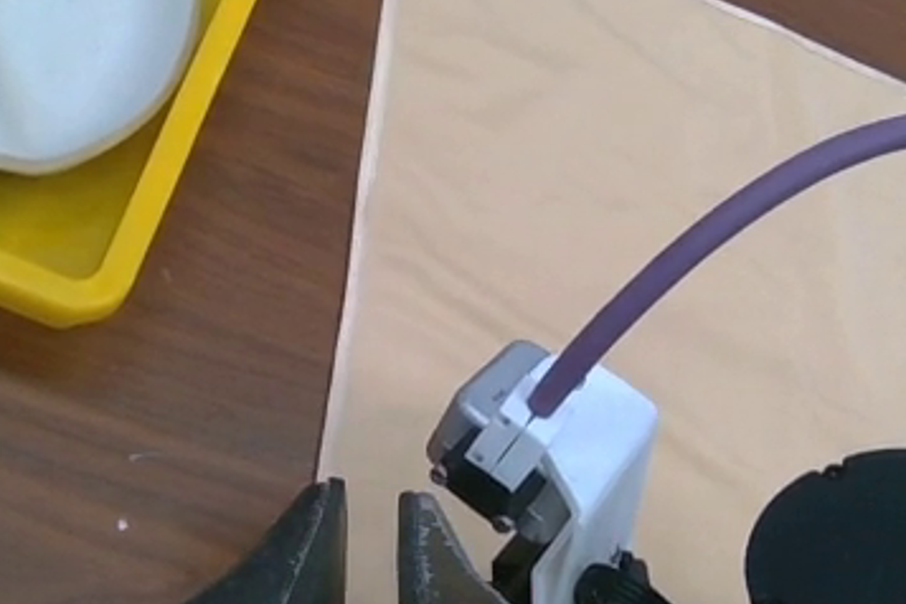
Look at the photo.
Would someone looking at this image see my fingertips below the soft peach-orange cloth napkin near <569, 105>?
yes

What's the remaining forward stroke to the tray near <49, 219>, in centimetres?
~21.8 cm

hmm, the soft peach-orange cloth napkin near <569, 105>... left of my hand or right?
right

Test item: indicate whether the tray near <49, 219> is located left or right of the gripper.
left

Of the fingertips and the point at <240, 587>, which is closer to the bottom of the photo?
the point at <240, 587>

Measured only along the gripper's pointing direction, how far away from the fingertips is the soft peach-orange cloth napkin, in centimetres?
~36.9 cm

